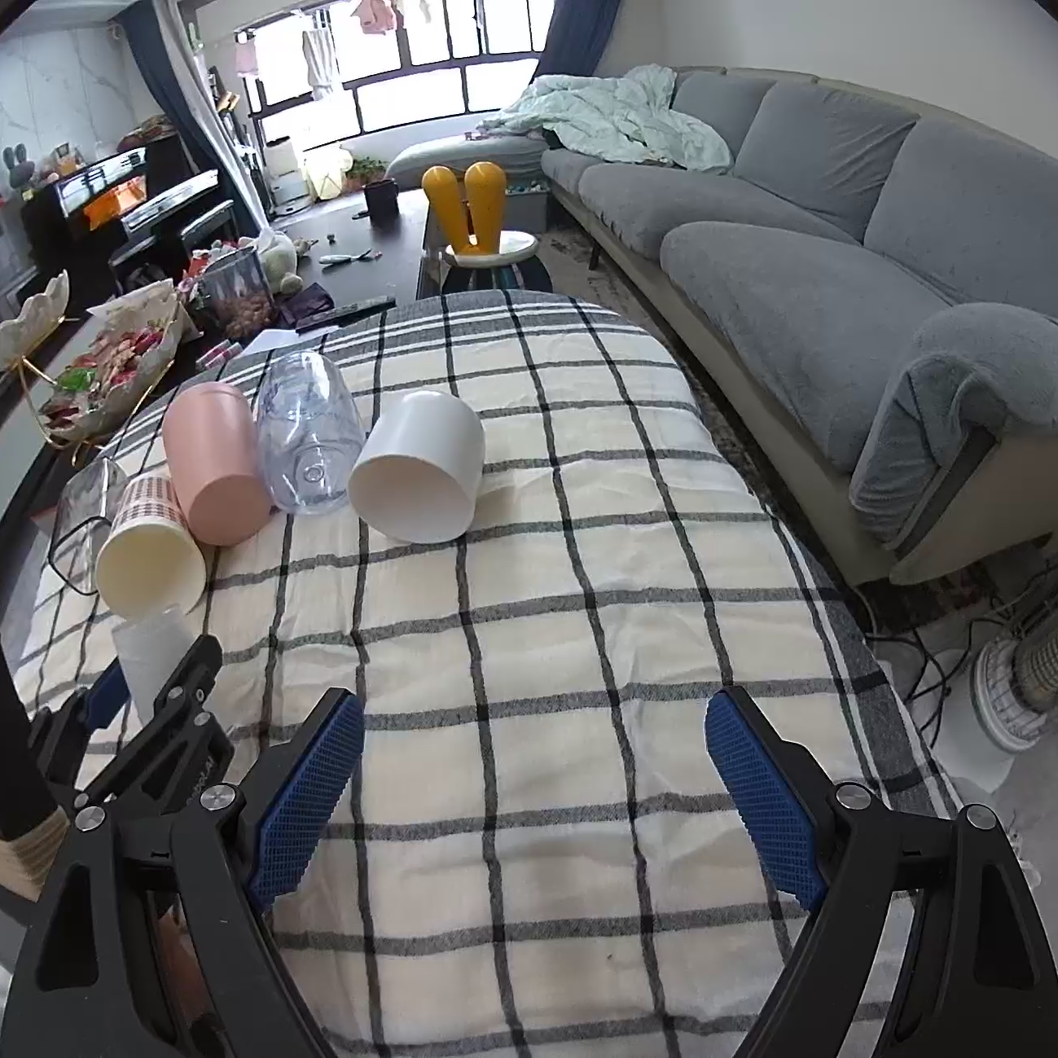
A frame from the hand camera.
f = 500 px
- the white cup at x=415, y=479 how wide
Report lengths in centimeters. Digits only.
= 6
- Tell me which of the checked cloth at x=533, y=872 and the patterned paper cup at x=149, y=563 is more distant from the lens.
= patterned paper cup
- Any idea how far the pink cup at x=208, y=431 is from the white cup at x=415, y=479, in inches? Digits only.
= 6
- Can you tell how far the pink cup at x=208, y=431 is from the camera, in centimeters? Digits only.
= 27
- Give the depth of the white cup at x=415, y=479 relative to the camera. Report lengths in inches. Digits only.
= 9
